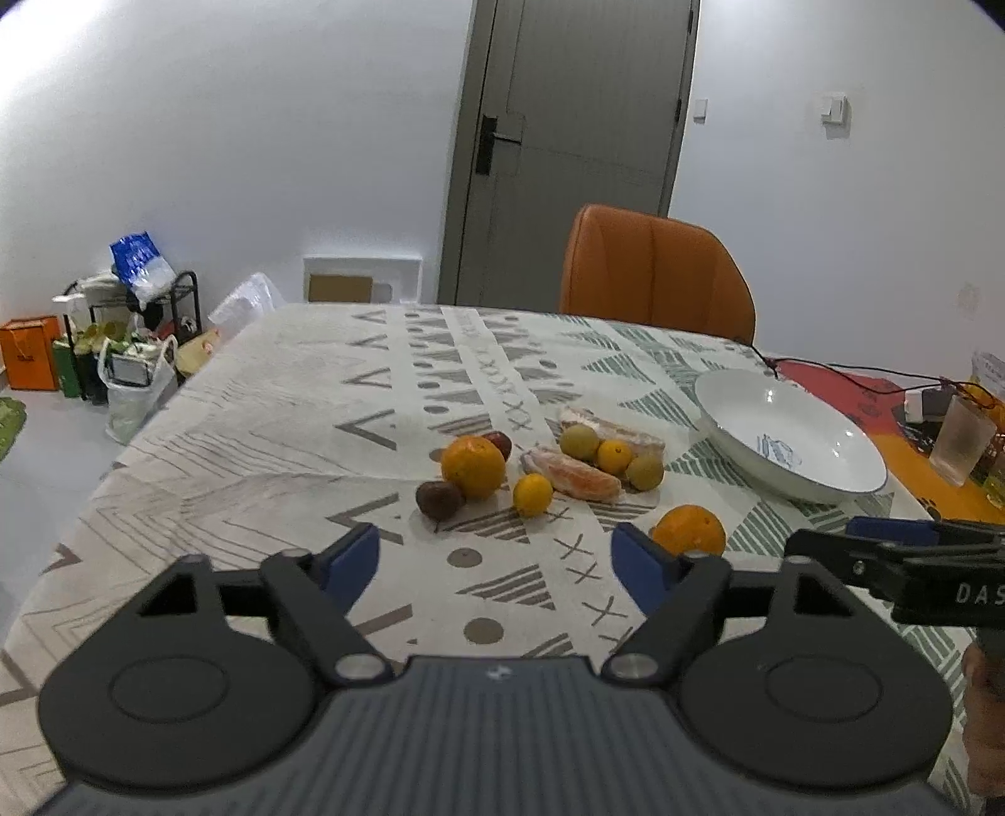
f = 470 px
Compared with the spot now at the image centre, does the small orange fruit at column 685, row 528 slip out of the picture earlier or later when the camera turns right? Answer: later
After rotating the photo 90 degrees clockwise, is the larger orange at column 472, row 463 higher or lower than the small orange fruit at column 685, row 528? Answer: higher
